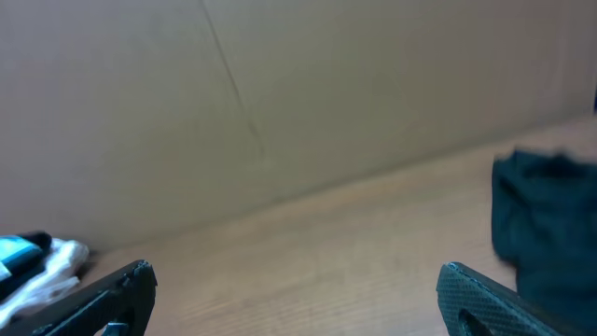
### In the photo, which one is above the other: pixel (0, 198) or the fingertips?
In the photo, pixel (0, 198) is above the fingertips.

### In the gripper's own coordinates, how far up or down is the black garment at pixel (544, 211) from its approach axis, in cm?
Go 13.1 centimetres down.

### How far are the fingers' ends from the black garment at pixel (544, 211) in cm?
Something like 41.0 centimetres.

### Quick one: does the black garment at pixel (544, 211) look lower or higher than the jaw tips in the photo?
The black garment at pixel (544, 211) is higher in the photo.

